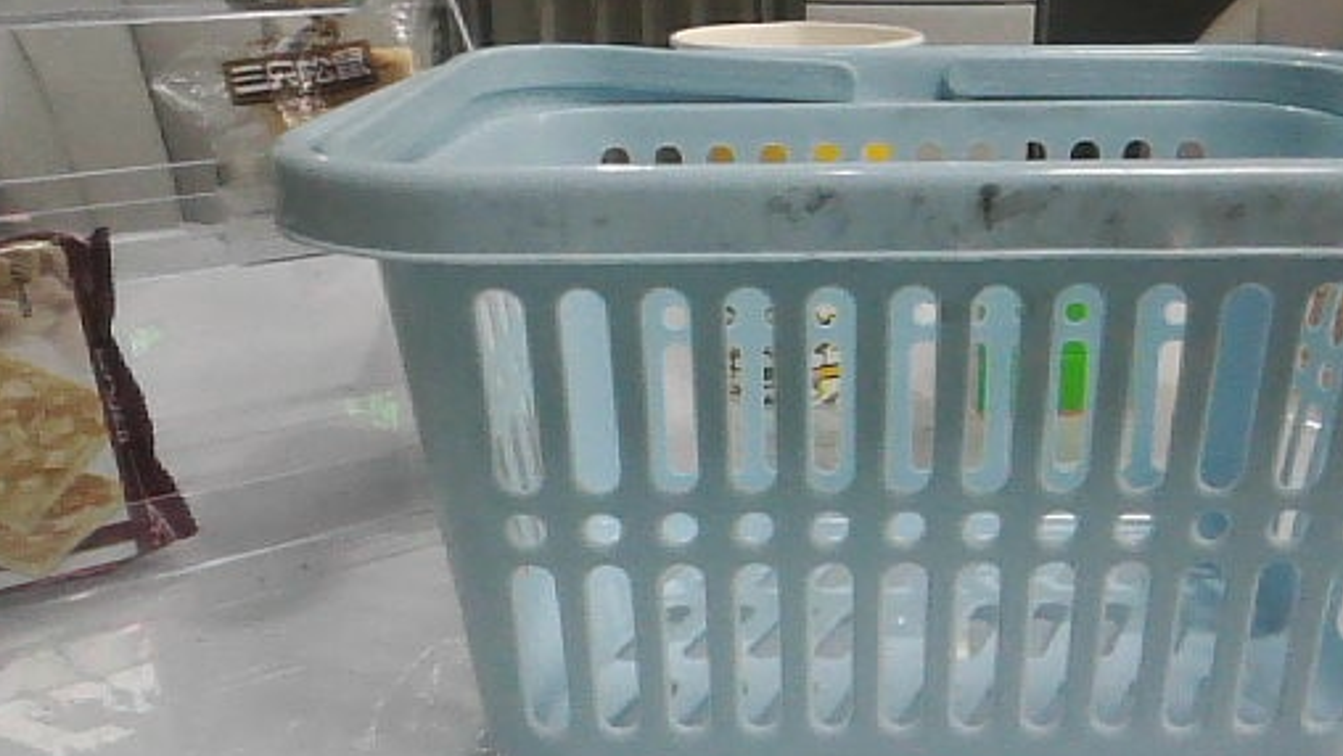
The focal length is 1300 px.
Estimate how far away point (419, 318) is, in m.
0.305
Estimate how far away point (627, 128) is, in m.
0.472
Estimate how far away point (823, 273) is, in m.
0.295
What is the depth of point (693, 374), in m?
0.307
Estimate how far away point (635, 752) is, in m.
0.357
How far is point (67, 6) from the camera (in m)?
0.553
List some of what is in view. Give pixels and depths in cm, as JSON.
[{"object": "packaged bread clear wrapper", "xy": [228, 88], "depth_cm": 54.9}, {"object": "brown cracker snack bag", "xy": [80, 487], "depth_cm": 47.4}, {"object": "yellow paper popcorn cup", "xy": [767, 33], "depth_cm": 68.0}]
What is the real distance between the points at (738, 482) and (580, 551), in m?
0.044
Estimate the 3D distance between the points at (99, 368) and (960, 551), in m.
0.348
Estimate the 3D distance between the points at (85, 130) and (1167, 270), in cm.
160.0
